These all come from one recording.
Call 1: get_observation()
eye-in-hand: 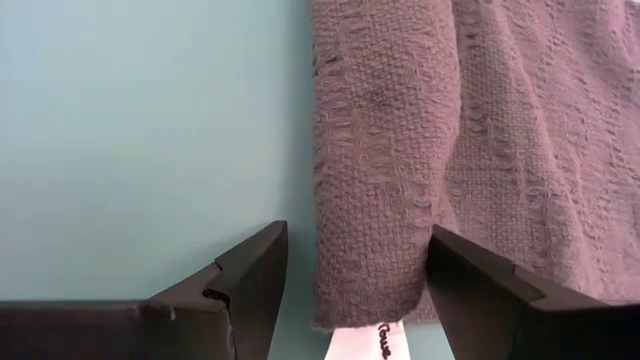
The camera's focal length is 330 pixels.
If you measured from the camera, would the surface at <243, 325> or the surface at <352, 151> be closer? the surface at <243, 325>
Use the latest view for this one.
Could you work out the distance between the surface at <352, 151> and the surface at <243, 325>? 6 cm
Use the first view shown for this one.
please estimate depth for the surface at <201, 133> 11 cm
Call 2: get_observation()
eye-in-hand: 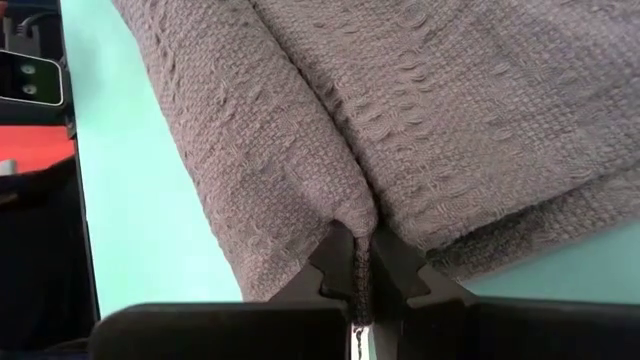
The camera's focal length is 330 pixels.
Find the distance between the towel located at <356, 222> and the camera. 10 cm
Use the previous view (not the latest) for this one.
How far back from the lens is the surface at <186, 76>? 11 cm
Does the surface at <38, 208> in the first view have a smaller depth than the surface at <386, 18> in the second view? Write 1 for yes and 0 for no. 1
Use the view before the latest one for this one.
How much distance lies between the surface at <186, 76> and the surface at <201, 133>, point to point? 2 cm
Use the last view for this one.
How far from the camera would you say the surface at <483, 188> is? 9 cm
